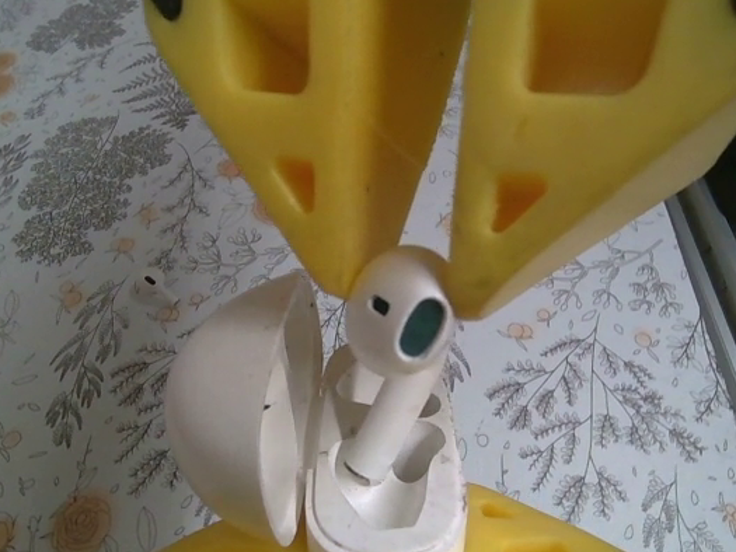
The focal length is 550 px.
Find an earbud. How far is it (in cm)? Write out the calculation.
Pixel: (149, 287)
Edge pixels: (141, 272), (162, 306)
Span in pixels = √((162 − 141)² + (306 − 272)²) = 40 px
True span ≈ 2.3 cm
Distance from the camera = focal length × true span / span in pixels = 550 × 2.3 / 40 = 31.6 cm
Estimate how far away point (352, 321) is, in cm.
6.3
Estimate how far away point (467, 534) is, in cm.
7.1
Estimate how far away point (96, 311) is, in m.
0.321
